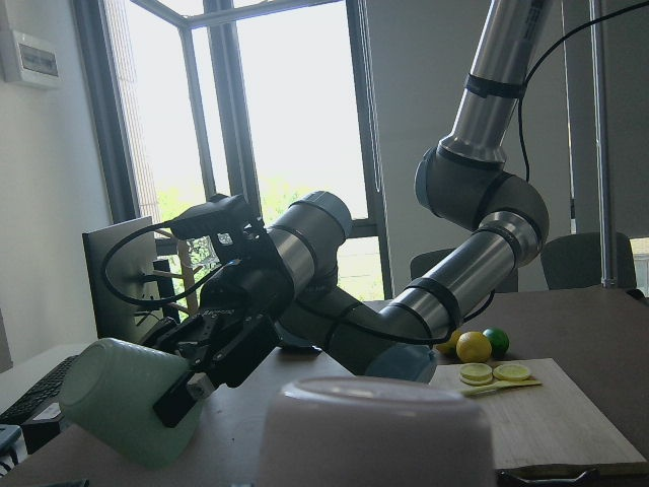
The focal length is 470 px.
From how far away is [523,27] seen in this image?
59.7 centimetres

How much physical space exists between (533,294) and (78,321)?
2474 mm

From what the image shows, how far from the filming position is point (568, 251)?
1.98 m

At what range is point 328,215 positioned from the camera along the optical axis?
20.48 inches

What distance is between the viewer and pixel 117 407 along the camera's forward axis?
30.6 centimetres

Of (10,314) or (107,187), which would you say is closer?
(10,314)

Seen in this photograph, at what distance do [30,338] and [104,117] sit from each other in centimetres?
147.5

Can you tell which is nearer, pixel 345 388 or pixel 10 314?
pixel 345 388

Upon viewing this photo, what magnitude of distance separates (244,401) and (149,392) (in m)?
0.62

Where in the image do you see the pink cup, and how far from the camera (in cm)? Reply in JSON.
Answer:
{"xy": [375, 432], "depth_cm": 8.9}

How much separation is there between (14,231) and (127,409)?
246.5 centimetres

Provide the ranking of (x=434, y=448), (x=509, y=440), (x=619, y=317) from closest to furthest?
(x=434, y=448) → (x=509, y=440) → (x=619, y=317)

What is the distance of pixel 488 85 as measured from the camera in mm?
640

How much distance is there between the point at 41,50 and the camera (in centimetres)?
252.7

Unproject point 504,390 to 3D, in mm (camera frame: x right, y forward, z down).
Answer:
(308, 809, 247)

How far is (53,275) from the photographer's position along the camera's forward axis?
2567mm

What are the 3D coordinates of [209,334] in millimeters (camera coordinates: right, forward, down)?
(-89, 364, 68)

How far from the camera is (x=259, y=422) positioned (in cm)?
81.7
